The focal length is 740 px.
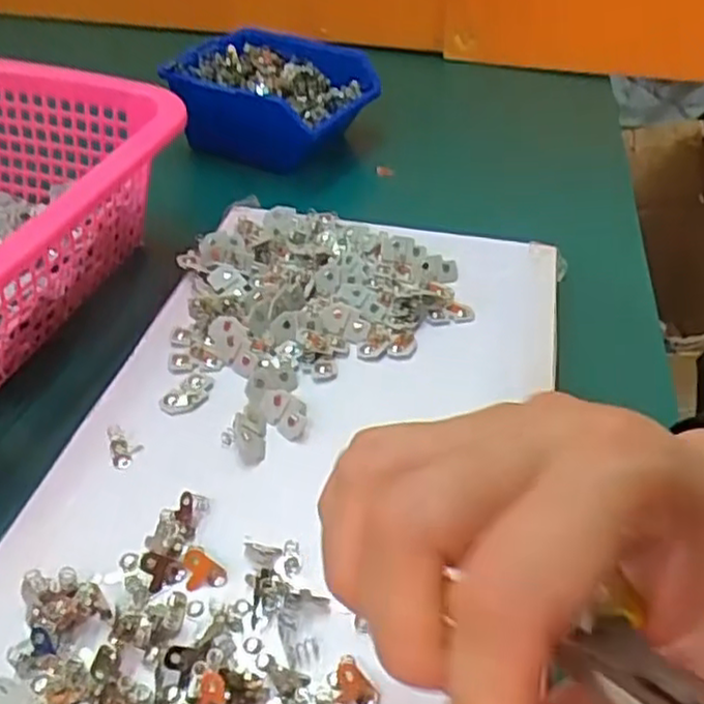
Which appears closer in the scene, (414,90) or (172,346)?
(172,346)

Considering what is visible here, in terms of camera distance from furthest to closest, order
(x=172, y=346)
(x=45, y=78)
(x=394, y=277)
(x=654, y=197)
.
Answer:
(x=654, y=197) → (x=45, y=78) → (x=394, y=277) → (x=172, y=346)

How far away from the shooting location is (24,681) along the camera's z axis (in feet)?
0.787

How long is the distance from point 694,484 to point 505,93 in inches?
28.05

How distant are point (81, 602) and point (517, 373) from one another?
23.2cm

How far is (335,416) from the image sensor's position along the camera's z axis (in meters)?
0.340

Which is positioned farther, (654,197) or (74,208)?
(654,197)

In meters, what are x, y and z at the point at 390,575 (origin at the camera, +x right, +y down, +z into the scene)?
(0.008, 0.044, 0.146)

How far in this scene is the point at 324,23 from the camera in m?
1.053

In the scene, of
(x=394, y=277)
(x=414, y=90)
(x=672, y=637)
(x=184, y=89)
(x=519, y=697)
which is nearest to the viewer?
(x=519, y=697)

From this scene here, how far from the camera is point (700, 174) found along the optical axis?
1052 millimetres

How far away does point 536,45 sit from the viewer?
82.3 centimetres

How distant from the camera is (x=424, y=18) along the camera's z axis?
2.892 ft

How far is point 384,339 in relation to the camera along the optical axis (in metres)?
0.372

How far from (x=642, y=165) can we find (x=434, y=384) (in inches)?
33.11

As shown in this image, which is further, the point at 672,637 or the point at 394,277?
the point at 394,277

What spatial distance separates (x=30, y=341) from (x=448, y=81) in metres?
0.565

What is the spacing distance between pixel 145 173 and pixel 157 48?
0.489m

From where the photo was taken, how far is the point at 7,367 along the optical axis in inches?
14.22

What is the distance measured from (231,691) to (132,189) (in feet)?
0.932

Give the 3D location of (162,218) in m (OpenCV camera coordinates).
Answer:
(-0.163, -0.114, 0.634)

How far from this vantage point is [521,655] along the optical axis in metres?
0.129

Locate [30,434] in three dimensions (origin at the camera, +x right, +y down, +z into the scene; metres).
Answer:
(-0.161, 0.041, 0.371)
